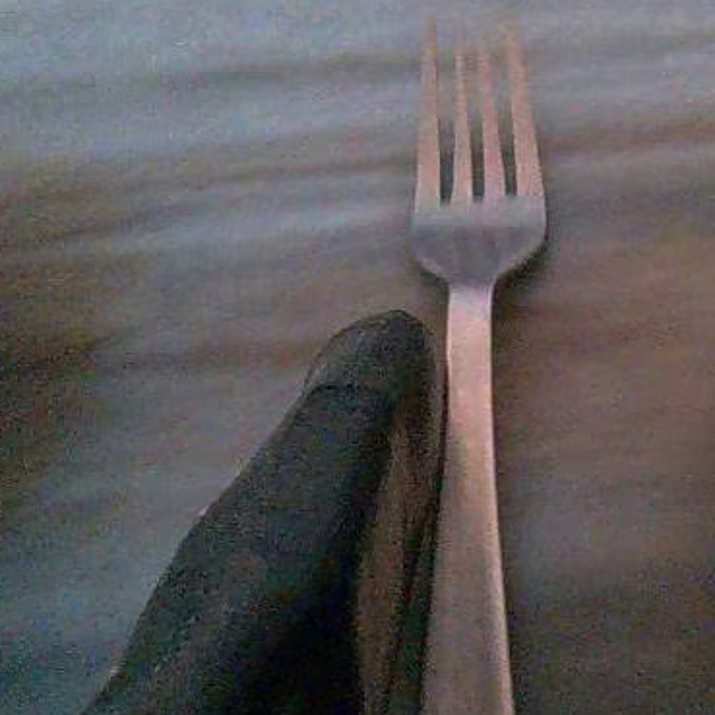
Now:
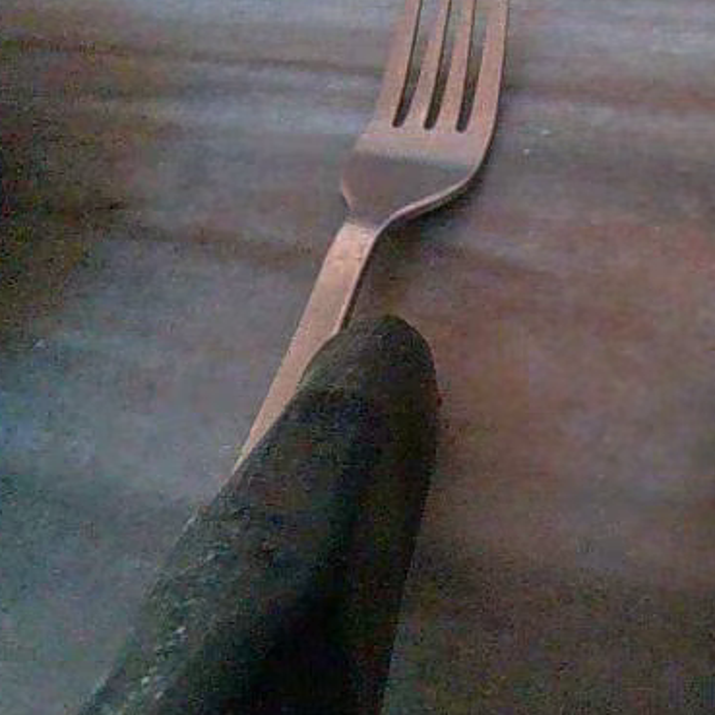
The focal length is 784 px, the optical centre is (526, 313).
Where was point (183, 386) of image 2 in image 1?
[196, 496]
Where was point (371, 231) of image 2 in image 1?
moved
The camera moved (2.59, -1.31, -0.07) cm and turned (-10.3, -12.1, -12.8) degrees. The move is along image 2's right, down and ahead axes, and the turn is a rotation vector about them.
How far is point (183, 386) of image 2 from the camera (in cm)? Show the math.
In image 1: (196, 496)
Lens distortion: small
With the camera's turn undone = (196, 496) rotated by (10.3, 12.1, 12.8) degrees = (366, 292)
Parallax in x = 366 - 183 = 183 px
Pixels from centre = 366 - 526 = -160 px
Depth = (focal length * move right - pixels from centre * move ahead) / parallax = (784 * 2.59 - (-160) * (-0.07)) / 183 = (2030.56 - 11.2) / 183 = 2019.36 / 183 = 11.0 cm
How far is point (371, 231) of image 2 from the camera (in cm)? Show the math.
In image 1: it moved, so can't triangulate
Depth ~ 11.7 cm
